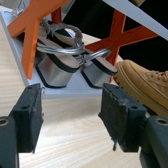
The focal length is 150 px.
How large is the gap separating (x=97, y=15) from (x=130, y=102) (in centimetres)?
144.8

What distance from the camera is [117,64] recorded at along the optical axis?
47.5 cm

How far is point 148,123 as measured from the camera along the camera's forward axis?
0.069m

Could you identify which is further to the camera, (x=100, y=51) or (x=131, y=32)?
(x=131, y=32)

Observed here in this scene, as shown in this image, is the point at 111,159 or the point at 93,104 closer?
the point at 111,159

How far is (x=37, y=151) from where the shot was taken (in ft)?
0.586

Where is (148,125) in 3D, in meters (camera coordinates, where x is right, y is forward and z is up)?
(0.026, 0.069, -0.017)

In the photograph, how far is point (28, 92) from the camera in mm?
88

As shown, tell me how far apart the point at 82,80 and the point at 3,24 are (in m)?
0.210

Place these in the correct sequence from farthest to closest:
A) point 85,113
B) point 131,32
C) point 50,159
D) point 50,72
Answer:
1. point 131,32
2. point 85,113
3. point 50,72
4. point 50,159

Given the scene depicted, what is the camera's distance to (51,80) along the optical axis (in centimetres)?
24.9

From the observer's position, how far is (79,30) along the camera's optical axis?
1.360ft

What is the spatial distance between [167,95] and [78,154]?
303 mm

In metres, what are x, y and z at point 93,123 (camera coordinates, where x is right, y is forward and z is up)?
(0.016, 0.283, -0.072)

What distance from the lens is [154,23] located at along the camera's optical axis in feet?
0.762

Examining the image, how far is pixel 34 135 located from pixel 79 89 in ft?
0.767

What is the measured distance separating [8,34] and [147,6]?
1189mm

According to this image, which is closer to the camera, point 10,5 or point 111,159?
point 111,159

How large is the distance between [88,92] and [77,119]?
74 mm

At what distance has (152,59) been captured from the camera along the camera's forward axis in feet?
3.964

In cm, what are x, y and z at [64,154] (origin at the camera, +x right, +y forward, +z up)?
(-2.6, 20.2, -9.3)

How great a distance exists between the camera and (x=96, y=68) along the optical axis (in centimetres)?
32.9

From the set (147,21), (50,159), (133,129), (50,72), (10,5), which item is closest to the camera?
(133,129)
